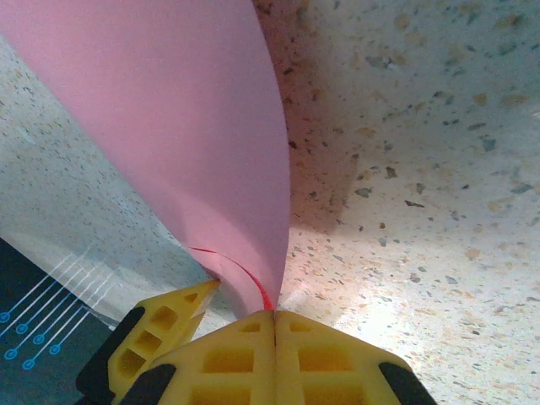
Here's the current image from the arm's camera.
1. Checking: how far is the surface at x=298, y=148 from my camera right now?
8.3 centimetres
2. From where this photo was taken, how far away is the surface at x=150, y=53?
8.2 centimetres
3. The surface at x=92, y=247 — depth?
26.3 centimetres
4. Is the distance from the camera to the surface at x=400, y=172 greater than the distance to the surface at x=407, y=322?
No
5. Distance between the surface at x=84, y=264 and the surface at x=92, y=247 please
8.7 centimetres
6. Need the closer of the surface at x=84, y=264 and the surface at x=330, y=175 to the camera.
The surface at x=330, y=175
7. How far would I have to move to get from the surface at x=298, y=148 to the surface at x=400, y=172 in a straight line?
2.5 centimetres
